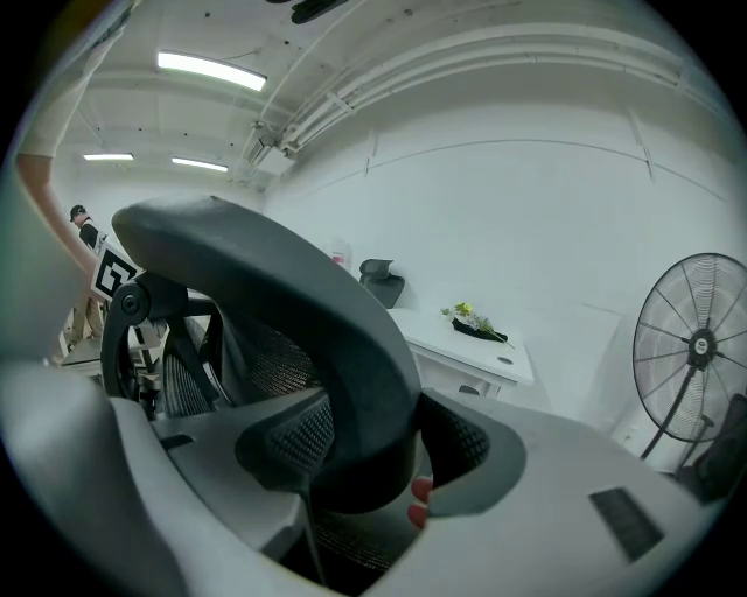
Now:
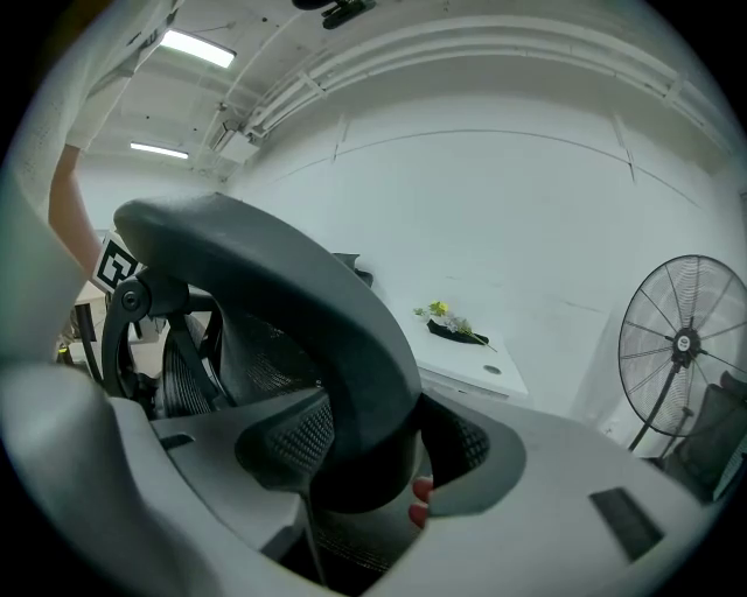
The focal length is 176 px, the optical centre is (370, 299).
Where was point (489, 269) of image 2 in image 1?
[509, 273]
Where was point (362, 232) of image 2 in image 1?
[394, 240]
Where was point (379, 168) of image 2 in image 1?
[408, 181]
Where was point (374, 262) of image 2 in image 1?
[405, 267]
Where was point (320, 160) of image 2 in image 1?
[353, 173]
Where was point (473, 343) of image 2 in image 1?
[493, 340]
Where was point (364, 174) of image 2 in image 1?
[395, 187]
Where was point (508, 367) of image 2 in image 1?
[520, 360]
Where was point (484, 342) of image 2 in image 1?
[504, 339]
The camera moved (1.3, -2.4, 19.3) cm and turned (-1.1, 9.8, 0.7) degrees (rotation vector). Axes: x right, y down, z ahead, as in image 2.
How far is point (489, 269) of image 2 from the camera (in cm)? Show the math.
Same point in image 1: (509, 273)
Lens distortion: too large to triangulate
Estimated depth ≈ 101.8 cm
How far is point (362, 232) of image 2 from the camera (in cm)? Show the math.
Same point in image 1: (394, 240)
Lens distortion: small
Corrected for the turn = (394, 240) rotated by (1.1, -9.8, -0.7) degrees = (363, 237)
Disparity in y = 237 - 232 = 5 px, too small to triangulate
Estimated depth ≈ 151.5 cm
